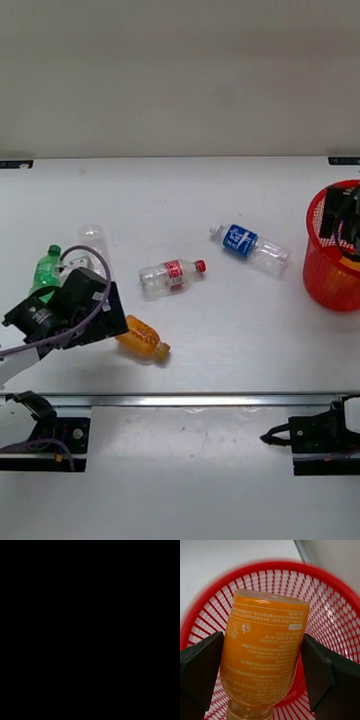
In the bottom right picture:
> How far away from the viewer does the stubby orange bottle at 264,656 sit? Reply in plain English.
Looks like 10.8 centimetres.
